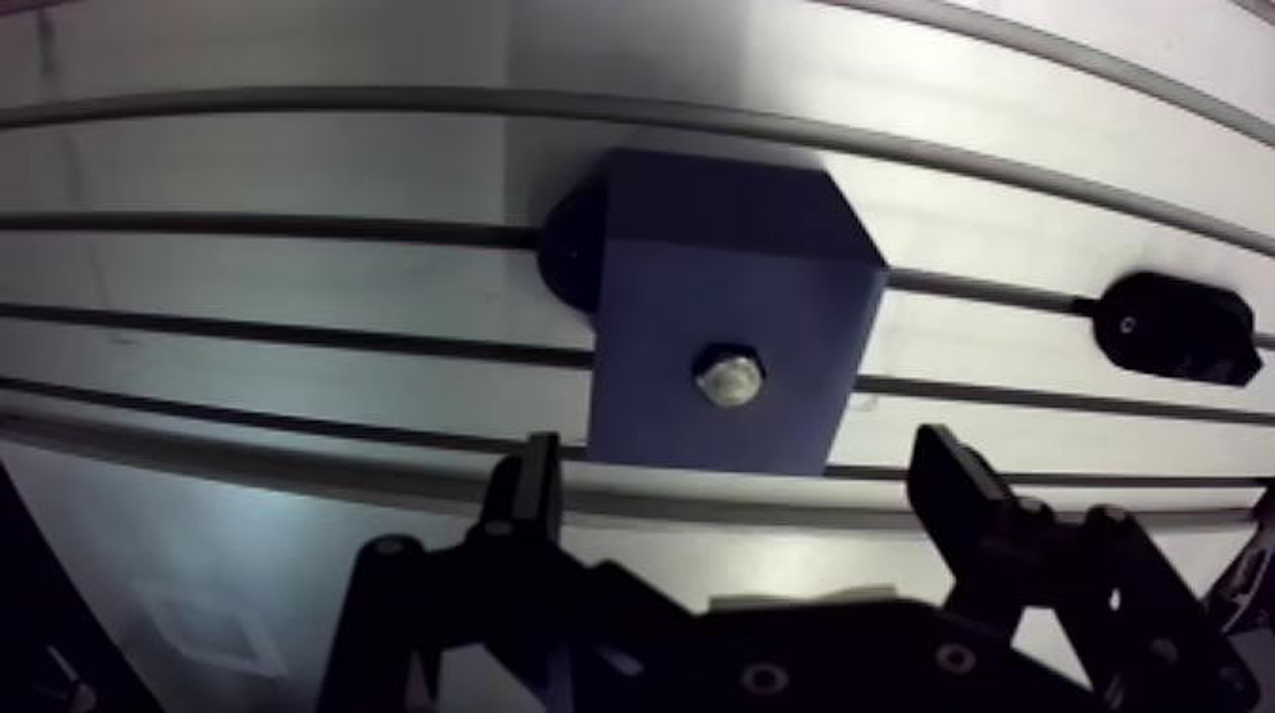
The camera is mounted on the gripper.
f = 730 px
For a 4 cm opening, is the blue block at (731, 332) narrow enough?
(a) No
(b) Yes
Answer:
a
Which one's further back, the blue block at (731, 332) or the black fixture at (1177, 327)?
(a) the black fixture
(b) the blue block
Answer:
a
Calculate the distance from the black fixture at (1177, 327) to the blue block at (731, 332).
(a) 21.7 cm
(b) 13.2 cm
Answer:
a
